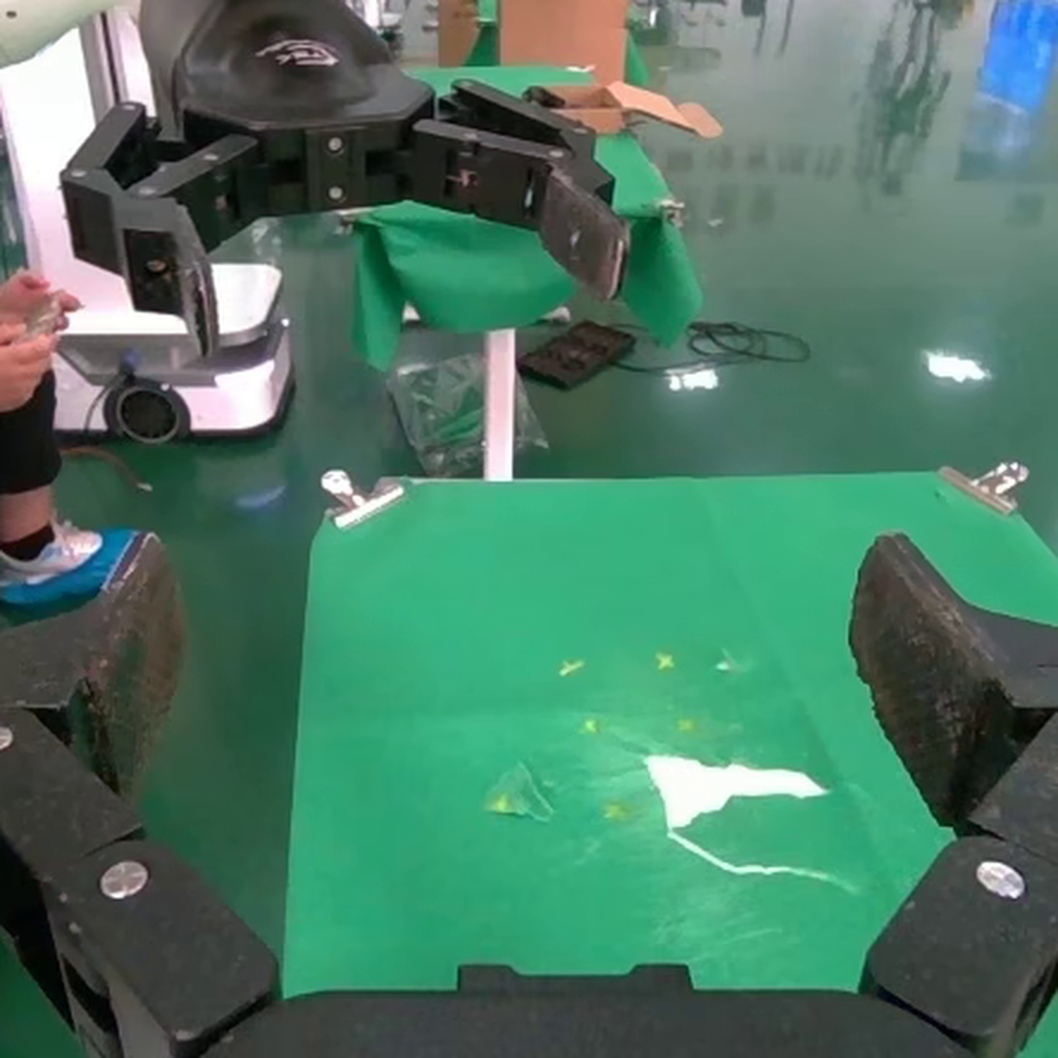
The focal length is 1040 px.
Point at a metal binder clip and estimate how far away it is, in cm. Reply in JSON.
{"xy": [358, 508], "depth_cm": 86.5}
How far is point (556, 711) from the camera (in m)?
0.668
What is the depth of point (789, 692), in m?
0.674
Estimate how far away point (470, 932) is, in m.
0.540
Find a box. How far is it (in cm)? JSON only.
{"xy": [561, 8], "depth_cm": 260.2}
